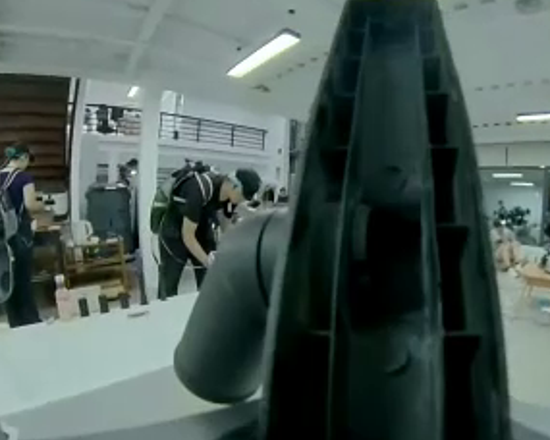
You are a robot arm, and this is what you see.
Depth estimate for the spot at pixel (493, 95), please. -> 3395 millimeters.
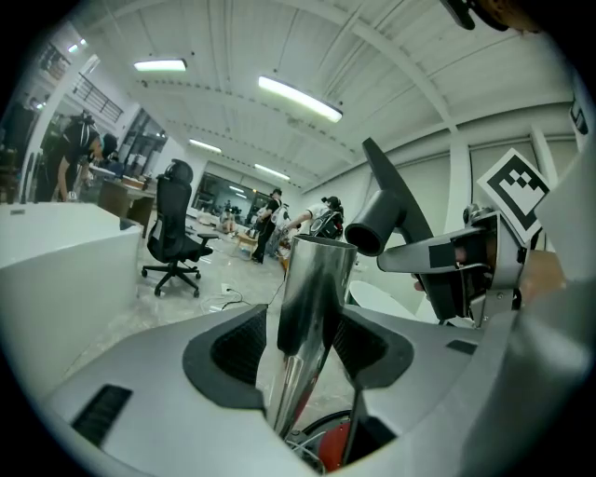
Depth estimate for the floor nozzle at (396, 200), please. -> 120 millimeters.
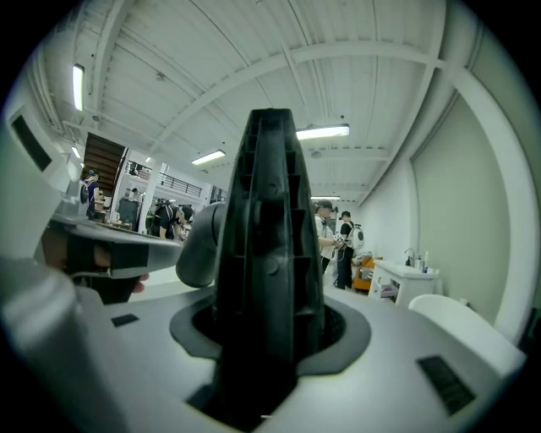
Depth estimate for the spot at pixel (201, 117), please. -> 1818 millimeters.
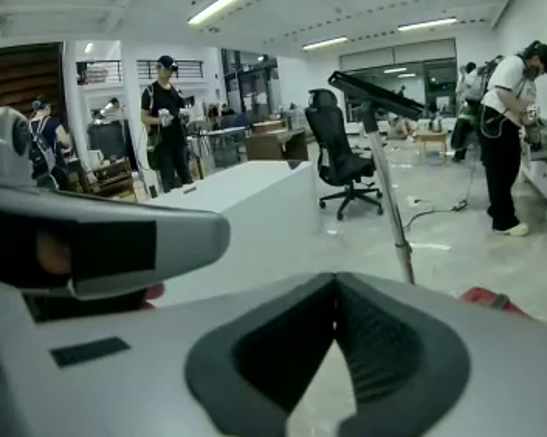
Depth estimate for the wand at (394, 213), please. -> 588 millimeters.
